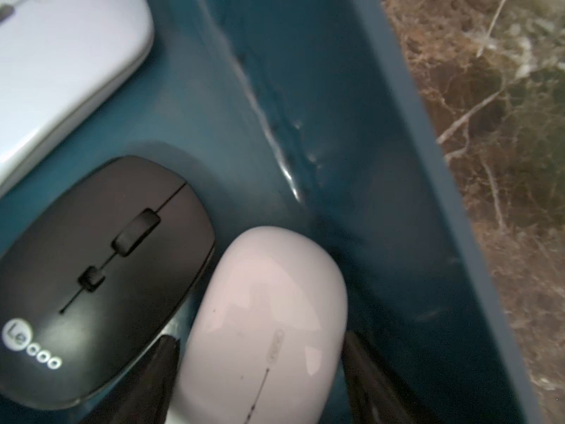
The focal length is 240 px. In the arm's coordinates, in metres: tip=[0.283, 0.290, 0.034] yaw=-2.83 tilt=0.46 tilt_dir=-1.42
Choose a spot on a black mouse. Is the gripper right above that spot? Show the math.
Black mouse: pixel (86, 287)
Going straight down, the gripper lands at: (258, 348)
Gap right in the picture ~ -0.060 m
Gap up in the picture ~ 0.027 m
Picture right, in the arm's axes = (cos(yaw), sin(yaw)) = (cos(-2.83), sin(-2.83)) = (-0.952, -0.307)
Picture up, in the arm's axes = (-sin(yaw), cos(yaw)) = (0.307, -0.952)
Move = gap right * picture right + gap up * picture up = -0.060 * (-0.952, -0.307) + 0.027 * (0.307, -0.952) = (0.065, -0.007) m
New position = tip + move = (0.283, 0.290) + (0.065, -0.007) = (0.348, 0.283) m
Distance to move = sqrt(0.065**2 + (-0.007)**2) = 0.065 m
Lined up (within 0.02 m)? 0.065 >= 0.02, so no
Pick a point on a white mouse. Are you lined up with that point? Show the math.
White mouse: pixel (260, 359)
Going straight down, the gripper lands at: (258, 348)
Gap right in the picture ~ -0.001 m
Gap up in the picture ~ 0.008 m (measured in the arm's xy plane; from this camera angle, the point appears below the landing spot)
Picture right, in the arm's axes = (cos(yaw), sin(yaw)) = (cos(-2.83), sin(-2.83)) = (-0.952, -0.307)
Picture up, in the arm's axes = (-sin(yaw), cos(yaw)) = (0.307, -0.952)
Move = gap right * picture right + gap up * picture up = -0.001 * (-0.952, -0.307) + 0.008 * (0.307, -0.952) = (0.003, -0.007) m
New position = tip + move = (0.283, 0.290) + (0.003, -0.007) = (0.286, 0.283) m
Distance to move = sqrt(0.003**2 + (-0.007)**2) = 0.008 m
Lined up (within 0.02 m)? 0.008 < 0.02, so yes
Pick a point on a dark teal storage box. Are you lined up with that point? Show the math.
Dark teal storage box: pixel (237, 89)
Going straight down, the gripper lands at: (258, 348)
Gap right in the picture ~ -0.009 m
Gap up in the picture ~ 0.103 m
Picture right, in the arm's axes = (cos(yaw), sin(yaw)) = (cos(-2.83), sin(-2.83)) = (-0.952, -0.307)
Picture up, in the arm's axes = (-sin(yaw), cos(yaw)) = (0.307, -0.952)
Move = gap right * picture right + gap up * picture up = -0.009 * (-0.952, -0.307) + 0.103 * (0.307, -0.952) = (0.040, -0.095) m
New position = tip + move = (0.283, 0.290) + (0.040, -0.095) = (0.323, 0.195) m
Distance to move = sqrt(0.040**2 + (-0.095)**2) = 0.103 m
Lined up (within 0.02 m)? 0.103 >= 0.02, so no
